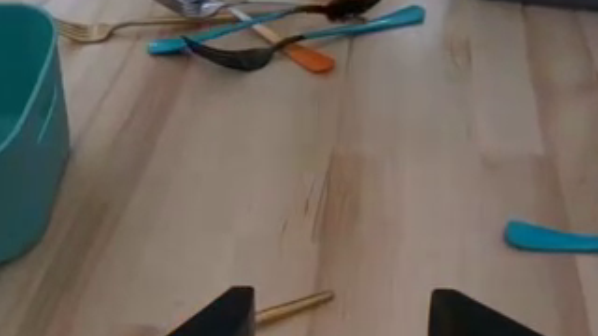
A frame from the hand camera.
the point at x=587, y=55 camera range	18.5 in.
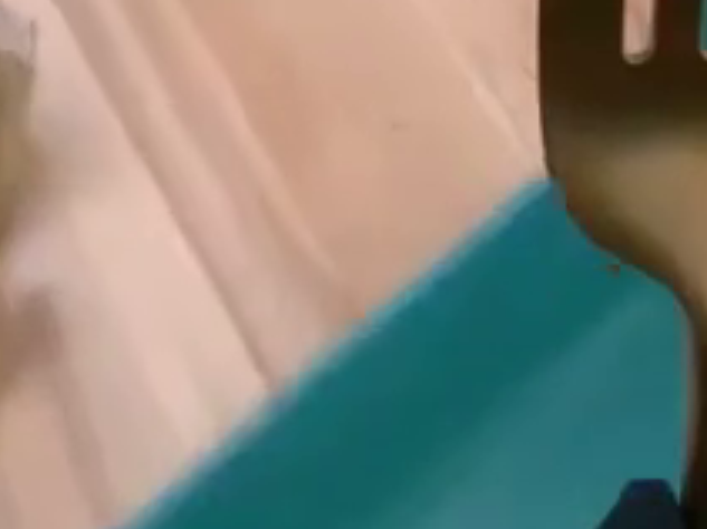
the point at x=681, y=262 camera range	3.9 in.
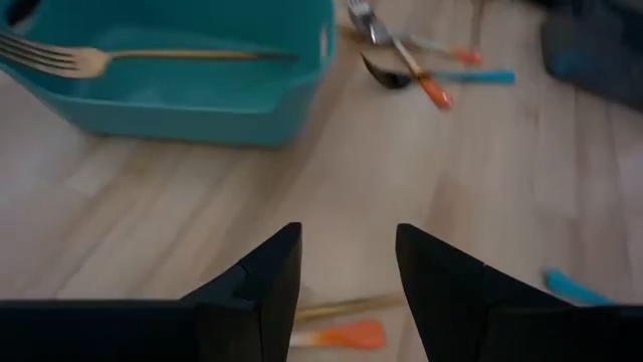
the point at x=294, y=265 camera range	3.6 in.
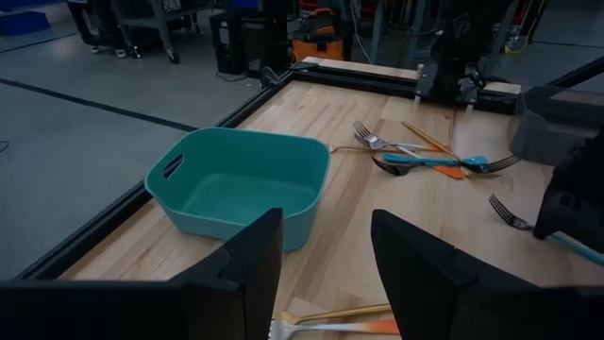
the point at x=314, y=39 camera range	104.7 in.
